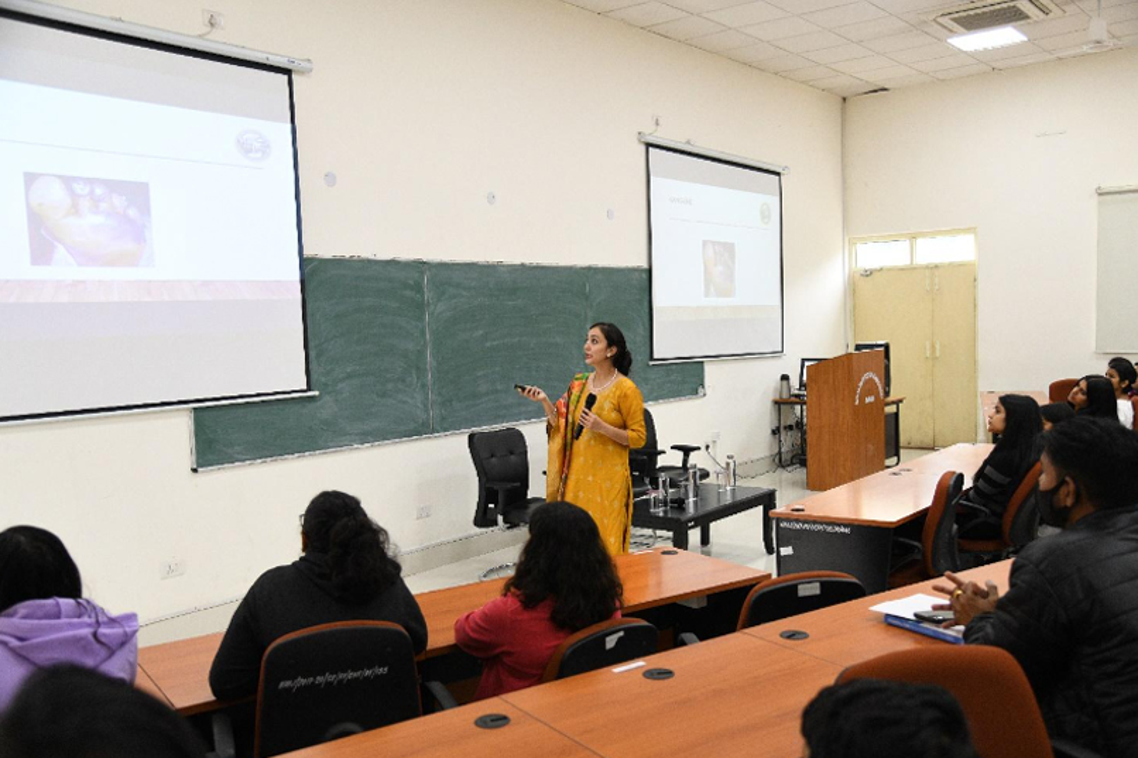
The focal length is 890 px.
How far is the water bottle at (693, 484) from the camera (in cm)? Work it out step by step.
Edge pixels: (694, 463), (691, 511)
Physical size parallel to the image plane: about 30.3 cm
Apparent size = sqrt((694 - 691)^2 + (511 - 463)^2) = 48 px
Distance from the camera = focal length * physical size / apparent size = 890 * 30.3 / 48 = 561.8 cm
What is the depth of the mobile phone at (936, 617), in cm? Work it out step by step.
Edge pixels: (913, 617), (954, 617)
Physical size parallel to the image plane: about 10.9 cm
Apparent size = 954 - 913 = 41 px
Distance from the camera = focal length * physical size / apparent size = 890 * 10.9 / 41 = 236.6 cm
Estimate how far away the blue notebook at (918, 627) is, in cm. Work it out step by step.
Edge pixels: (883, 619), (963, 639)
Physical size parallel to the image plane: about 21.8 cm
Apparent size = sqrt((963 - 883)^2 + (639 - 619)^2) = 82 px
Distance from the camera = focal length * physical size / apparent size = 890 * 21.8 / 82 = 236.6 cm
